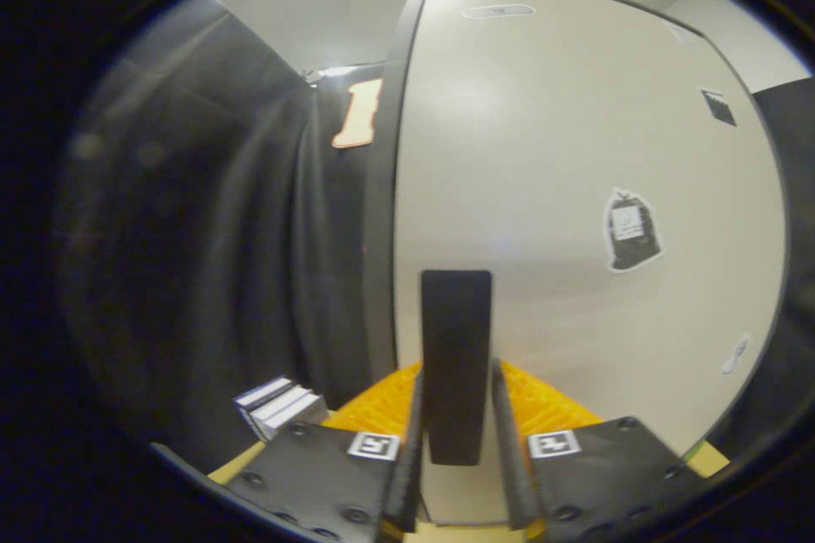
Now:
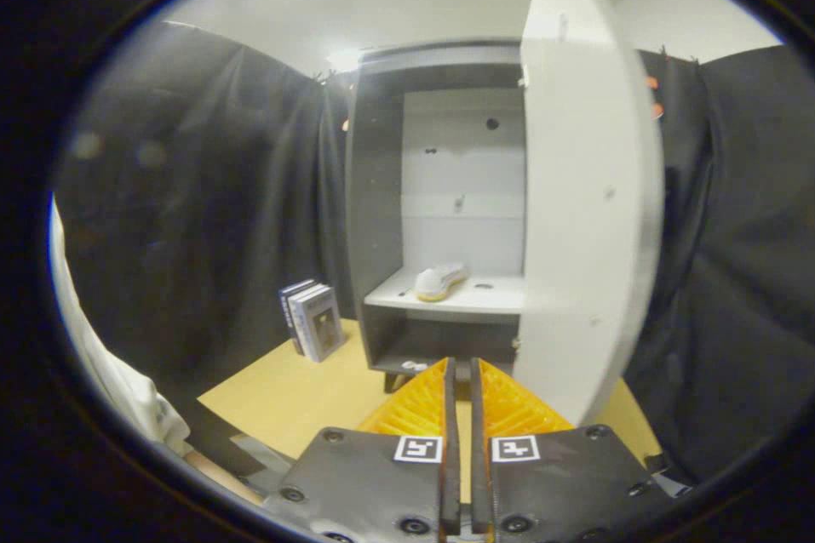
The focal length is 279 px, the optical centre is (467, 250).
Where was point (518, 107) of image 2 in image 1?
hidden
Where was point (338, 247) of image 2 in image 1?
[316, 302]
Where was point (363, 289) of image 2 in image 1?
hidden
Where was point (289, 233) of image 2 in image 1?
[252, 279]
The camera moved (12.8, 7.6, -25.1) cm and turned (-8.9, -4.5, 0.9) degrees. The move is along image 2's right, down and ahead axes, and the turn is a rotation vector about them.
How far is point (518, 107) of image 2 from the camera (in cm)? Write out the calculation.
Match in image 1: hidden, so can't triangulate
Estimated depth ≈ 69.1 cm
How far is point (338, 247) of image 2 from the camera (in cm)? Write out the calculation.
Match in image 1: (316, 302)
Lens distortion: too large to triangulate
Estimated depth ≈ 98.7 cm
